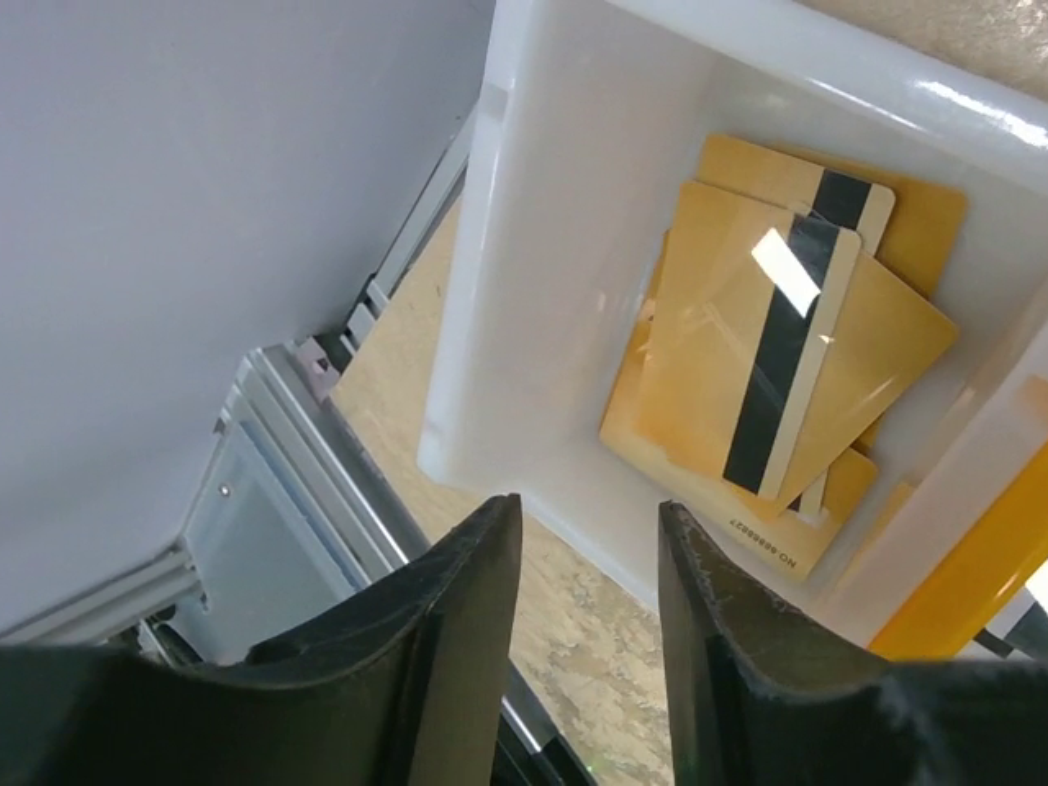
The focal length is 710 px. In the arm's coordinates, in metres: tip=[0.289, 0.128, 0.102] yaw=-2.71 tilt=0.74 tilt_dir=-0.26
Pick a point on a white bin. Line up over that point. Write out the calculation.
White bin: at (621, 77)
Where the gripper would land: (754, 393)
Offset right in the image ~ -0.022 m
Offset up in the image ~ 0.085 m
Image right, in the arm's axes = (cos(yaw), sin(yaw)) = (cos(-2.71), sin(-2.71)) = (-0.908, -0.418)
Image up, in the arm's axes = (-sin(yaw), cos(yaw)) = (0.418, -0.908)
Move = offset right * image right + offset up * image up = -0.022 * (-0.908, -0.418) + 0.085 * (0.418, -0.908) = (0.056, -0.068) m
Target = tip + move = (0.289, 0.128) + (0.056, -0.068) = (0.345, 0.060) m
Length of the move = sqrt(0.056**2 + (-0.068)**2) = 0.088 m
Lined up already (within 0.02 m)? 0.088 >= 0.02, so no
